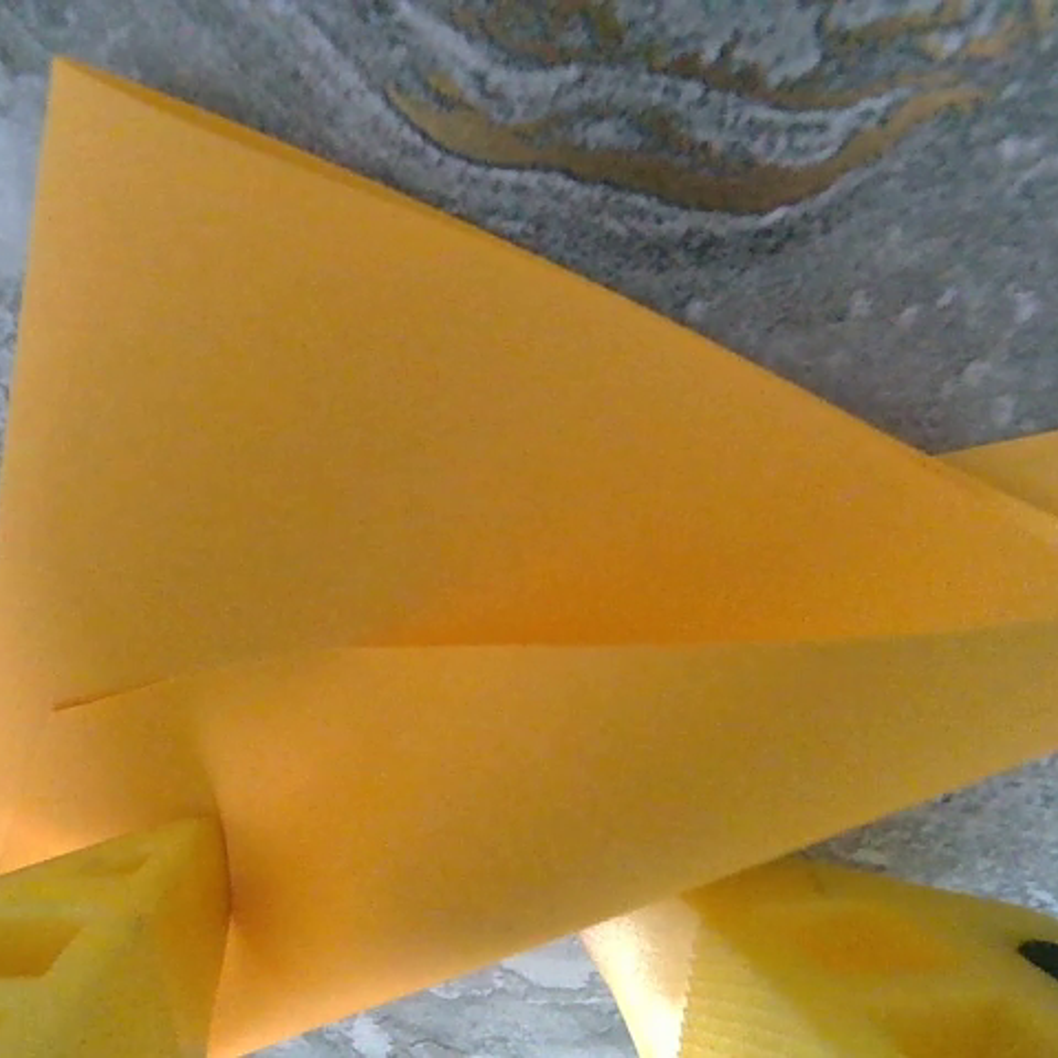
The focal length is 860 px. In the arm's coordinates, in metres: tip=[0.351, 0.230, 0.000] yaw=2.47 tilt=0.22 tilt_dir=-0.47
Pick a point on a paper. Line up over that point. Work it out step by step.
Paper: pixel (415, 560)
Spot straight below the gripper: (435, 855)
Offset right in the image ≈ -0.001 m
Offset up in the image ≈ 0.039 m
Image right, in the arm's axes = (cos(yaw), sin(yaw)) = (cos(2.47), sin(2.47)) = (-0.783, 0.622)
Image up, in the arm's axes = (-sin(yaw), cos(yaw)) = (-0.622, -0.783)
Move = offset right × image right + offset up × image up = -0.001 × (-0.783, 0.622) + 0.039 × (-0.622, -0.783) = (-0.023, -0.031) m
Target = tip + move = (0.351, 0.230) + (-0.023, -0.031) = (0.328, 0.199) m
Distance to move = √((-0.023)² + (-0.031)²) = 0.039 m
Lined up to begin with (within 0.02 m)? 0.039 ≥ 0.02, so no
